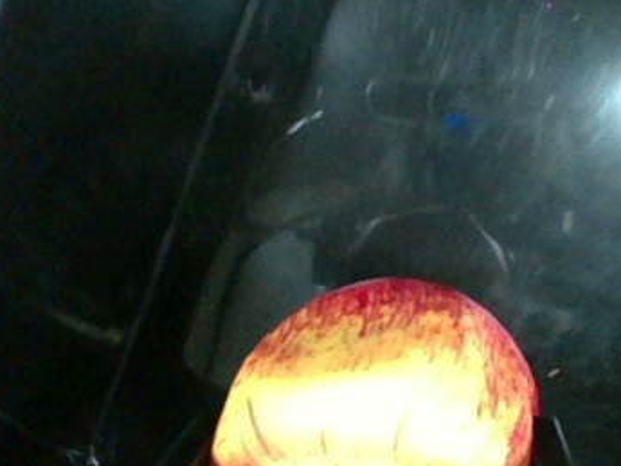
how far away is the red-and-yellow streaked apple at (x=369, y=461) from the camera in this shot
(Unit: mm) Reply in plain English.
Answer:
The estimated depth of the red-and-yellow streaked apple at (x=369, y=461) from the camera is 124 mm.
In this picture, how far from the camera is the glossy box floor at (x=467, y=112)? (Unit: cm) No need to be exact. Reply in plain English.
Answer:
Measured from the camera, the glossy box floor at (x=467, y=112) is 20 cm away.
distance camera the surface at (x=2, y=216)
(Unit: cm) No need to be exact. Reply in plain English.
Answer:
The estimated depth of the surface at (x=2, y=216) from the camera is 15 cm.
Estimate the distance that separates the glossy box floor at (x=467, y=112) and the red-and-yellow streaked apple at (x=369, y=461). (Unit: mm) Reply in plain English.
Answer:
Measured in 3D, the distance from the glossy box floor at (x=467, y=112) to the red-and-yellow streaked apple at (x=369, y=461) is 112 mm.
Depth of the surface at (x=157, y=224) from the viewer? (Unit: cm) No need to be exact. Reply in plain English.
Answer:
The depth of the surface at (x=157, y=224) is 22 cm.
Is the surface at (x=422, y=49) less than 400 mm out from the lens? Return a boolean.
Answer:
true
